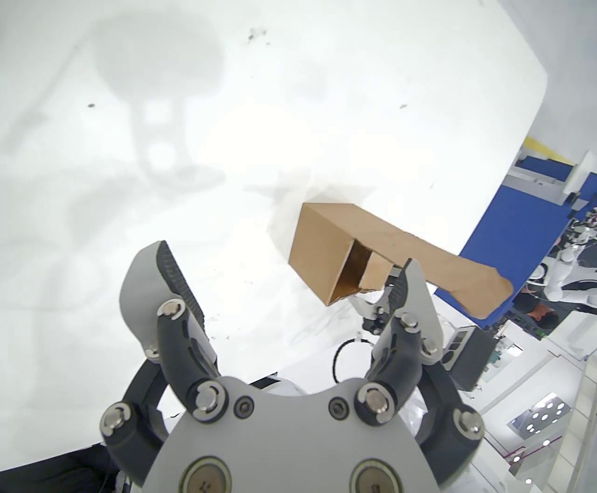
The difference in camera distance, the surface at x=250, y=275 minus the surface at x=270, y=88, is 9 cm.
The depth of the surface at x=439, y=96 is 26 cm.
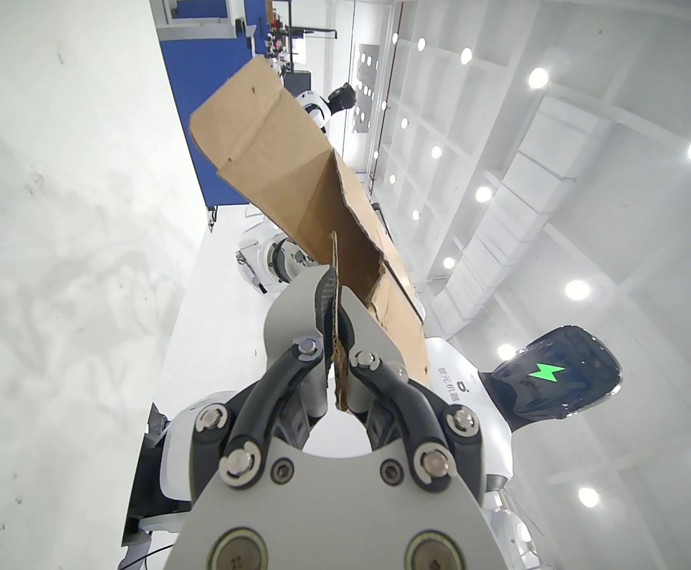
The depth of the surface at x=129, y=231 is 33 cm.
